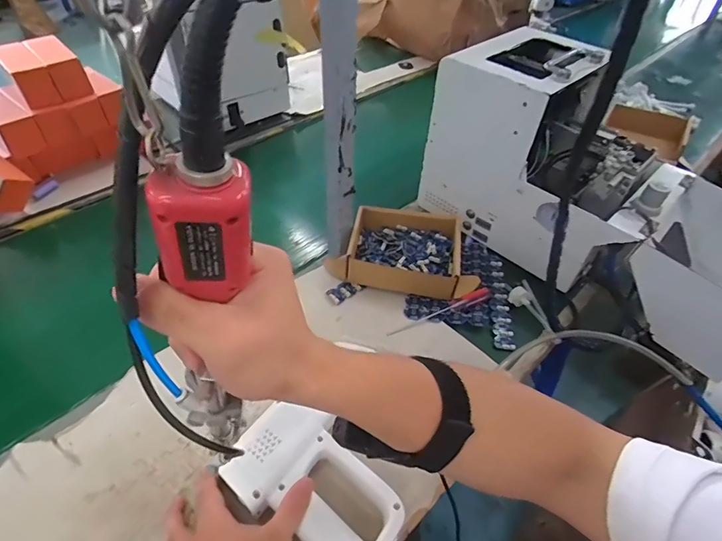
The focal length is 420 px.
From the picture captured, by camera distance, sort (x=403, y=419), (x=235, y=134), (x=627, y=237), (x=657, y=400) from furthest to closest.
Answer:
1. (x=235, y=134)
2. (x=657, y=400)
3. (x=627, y=237)
4. (x=403, y=419)

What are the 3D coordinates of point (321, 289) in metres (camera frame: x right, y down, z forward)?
(-0.059, 0.028, 0.631)

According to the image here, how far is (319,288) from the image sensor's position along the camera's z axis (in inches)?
24.84

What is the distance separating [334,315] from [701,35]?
265.7cm

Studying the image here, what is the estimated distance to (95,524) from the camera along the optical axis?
16.71 inches

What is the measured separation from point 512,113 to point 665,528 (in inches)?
18.73

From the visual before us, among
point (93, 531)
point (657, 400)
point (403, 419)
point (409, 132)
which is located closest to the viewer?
point (403, 419)

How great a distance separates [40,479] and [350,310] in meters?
0.394

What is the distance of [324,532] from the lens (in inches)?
15.34

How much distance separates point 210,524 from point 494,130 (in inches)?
22.82

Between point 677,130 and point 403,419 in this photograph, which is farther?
point 677,130

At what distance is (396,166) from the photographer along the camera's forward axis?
60.90 inches

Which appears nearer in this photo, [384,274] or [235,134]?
[384,274]

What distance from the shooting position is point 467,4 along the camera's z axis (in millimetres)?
1118

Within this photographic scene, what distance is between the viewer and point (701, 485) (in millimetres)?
260

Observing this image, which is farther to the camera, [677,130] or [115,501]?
[677,130]

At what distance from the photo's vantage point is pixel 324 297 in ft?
2.032

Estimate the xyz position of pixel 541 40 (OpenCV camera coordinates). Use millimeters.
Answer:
(284, -362, 665)

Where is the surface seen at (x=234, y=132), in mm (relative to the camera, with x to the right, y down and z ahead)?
(-279, -305, 936)

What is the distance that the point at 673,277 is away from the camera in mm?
524

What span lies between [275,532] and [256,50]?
90.4cm

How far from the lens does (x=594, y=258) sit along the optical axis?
2.026 ft

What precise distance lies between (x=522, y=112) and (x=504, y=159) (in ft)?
0.246
